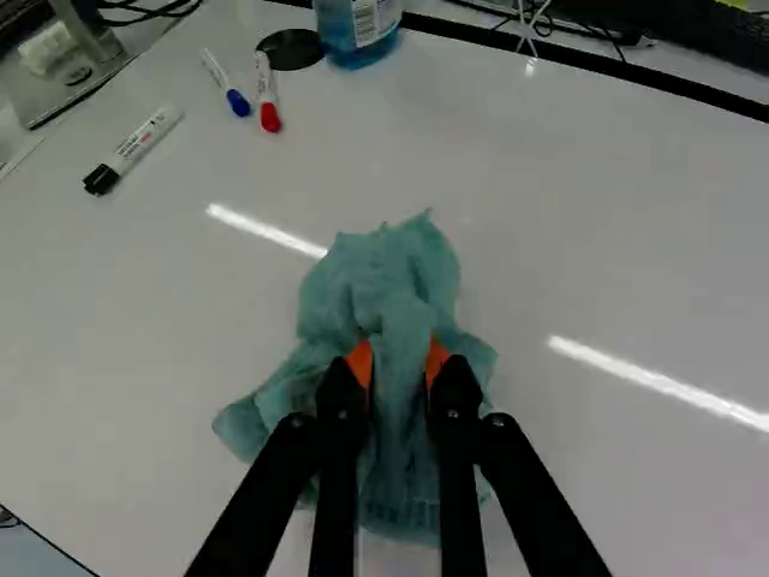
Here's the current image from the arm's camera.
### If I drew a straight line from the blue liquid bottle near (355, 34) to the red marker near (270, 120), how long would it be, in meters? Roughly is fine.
~0.13 meters

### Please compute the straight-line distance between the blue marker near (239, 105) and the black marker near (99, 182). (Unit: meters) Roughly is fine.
About 0.15 meters, straight-line.

